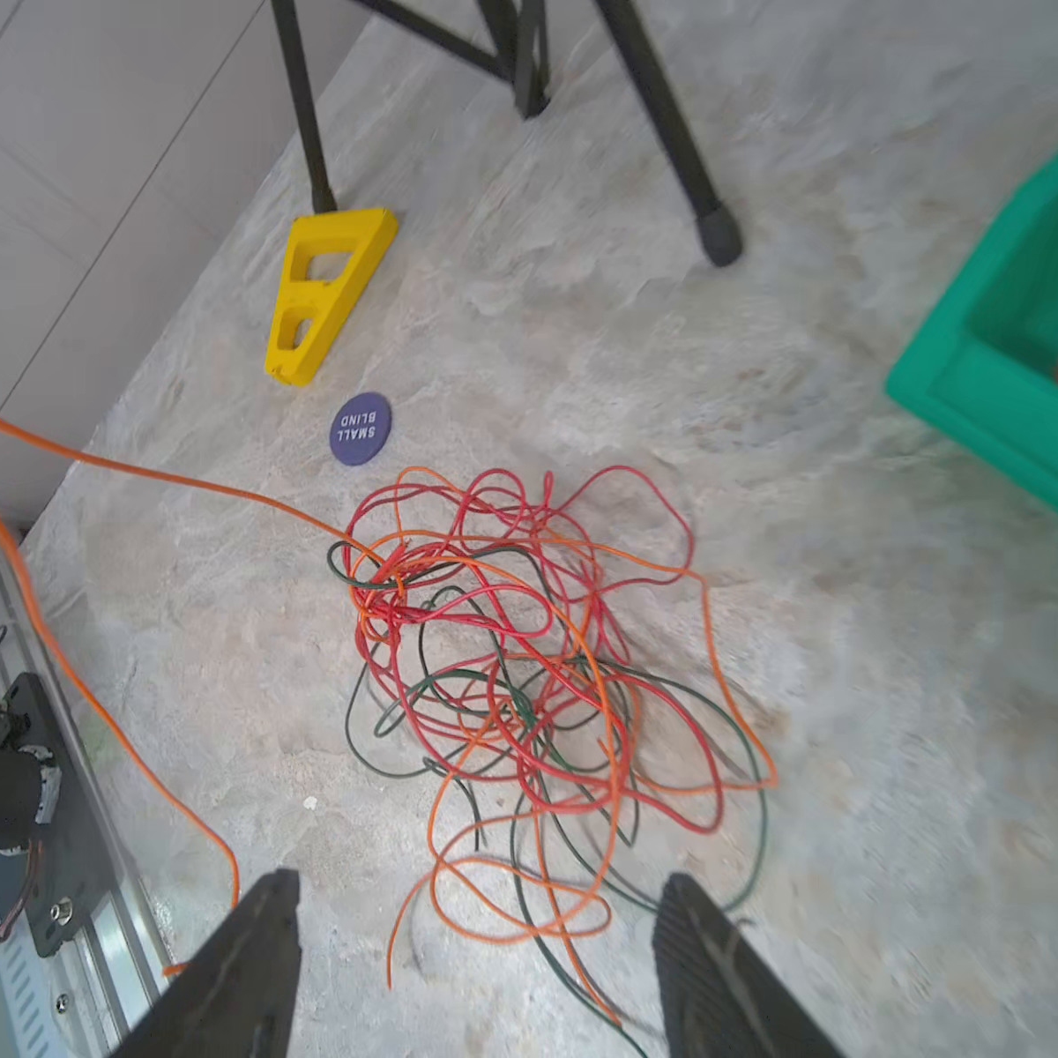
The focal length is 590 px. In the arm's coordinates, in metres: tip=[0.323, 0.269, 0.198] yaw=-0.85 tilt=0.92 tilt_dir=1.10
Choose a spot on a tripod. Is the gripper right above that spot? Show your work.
Tripod: at (516, 63)
Spot straight below the gripper: (669, 842)
Offset right in the image ≈ -0.030 m
Offset up in the image ≈ 0.393 m
Image right, in the arm's axes = (cos(yaw), sin(yaw)) = (cos(-0.85), sin(-0.85)) = (0.660, -0.751)
Image up, in the arm's axes = (-sin(yaw), cos(yaw)) = (0.751, 0.660)
Move = offset right × image right + offset up × image up = -0.030 × (0.660, -0.751) + 0.393 × (0.751, 0.660) = (0.275, 0.282) m
New position = tip + move = (0.323, 0.269) + (0.275, 0.282) = (0.598, 0.551) m
Distance to move = √(0.275² + 0.282²) = 0.394 m
Lined up (within 0.02 m)? 0.394 ≥ 0.02, so no
